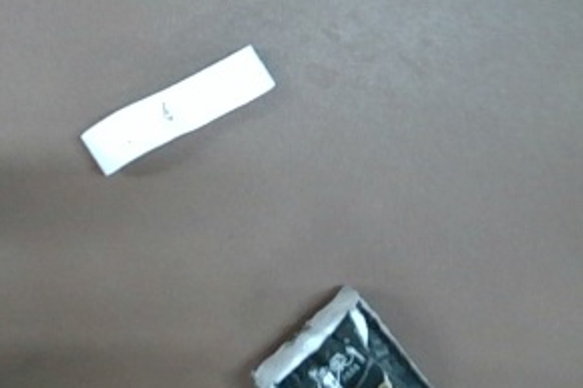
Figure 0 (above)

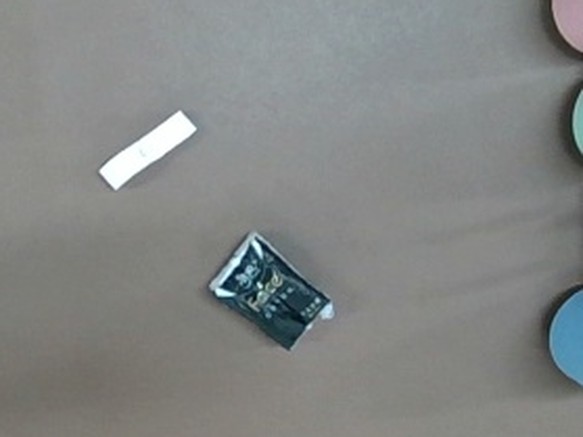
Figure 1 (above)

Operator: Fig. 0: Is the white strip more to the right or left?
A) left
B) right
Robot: A
